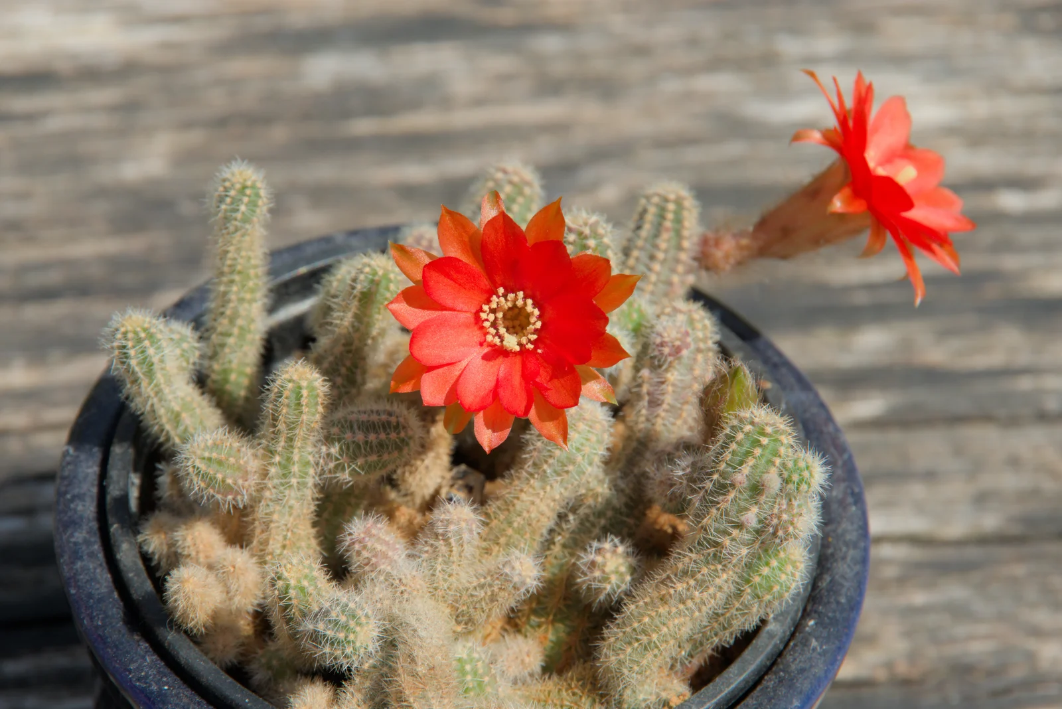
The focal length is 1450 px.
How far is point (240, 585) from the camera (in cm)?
23.8
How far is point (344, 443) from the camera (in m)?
0.24
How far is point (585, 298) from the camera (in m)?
0.22
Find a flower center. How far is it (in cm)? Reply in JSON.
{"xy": [511, 320], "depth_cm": 23.5}
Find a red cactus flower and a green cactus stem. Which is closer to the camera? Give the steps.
Red cactus flower: at (507, 324), depth ≈ 23.4 cm
Green cactus stem: at (238, 290), depth ≈ 26.0 cm
Compare the depths: 23.4 < 26.0
Answer: red cactus flower
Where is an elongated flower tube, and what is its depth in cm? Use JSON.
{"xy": [858, 193], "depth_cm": 25.7}
